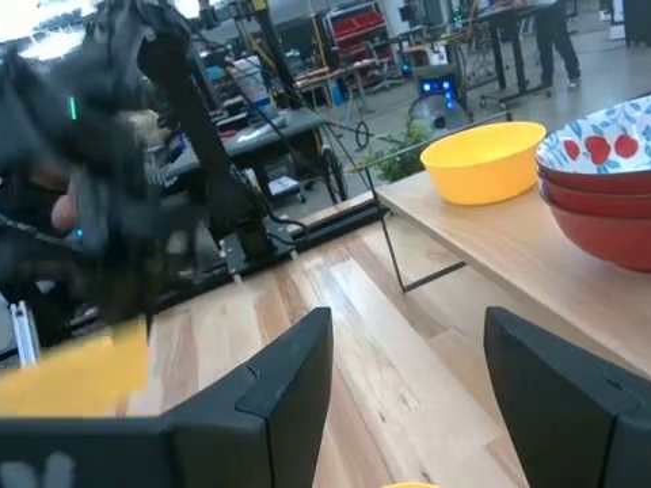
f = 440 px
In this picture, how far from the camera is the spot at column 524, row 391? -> 81 mm
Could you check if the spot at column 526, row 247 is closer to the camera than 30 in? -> yes
